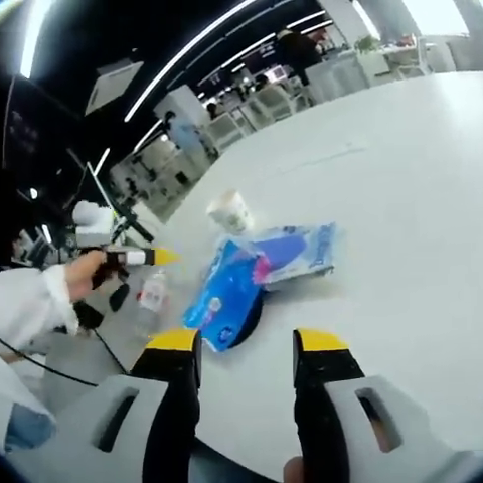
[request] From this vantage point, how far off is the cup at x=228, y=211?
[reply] 38.6 cm
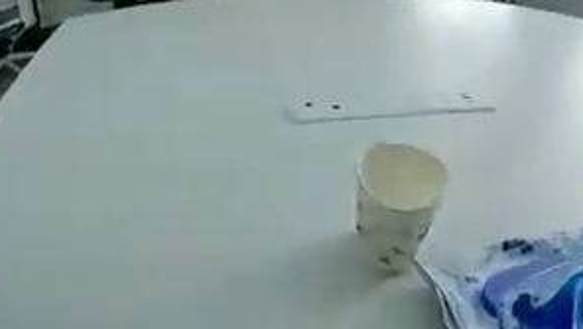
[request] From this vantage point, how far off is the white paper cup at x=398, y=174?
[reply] 30.2 cm
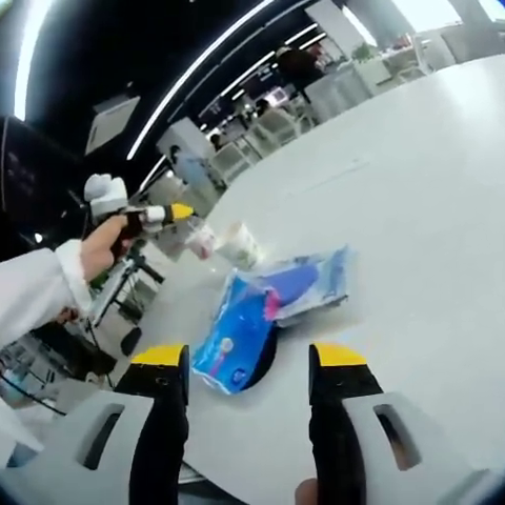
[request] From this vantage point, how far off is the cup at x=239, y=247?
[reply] 38.8 cm
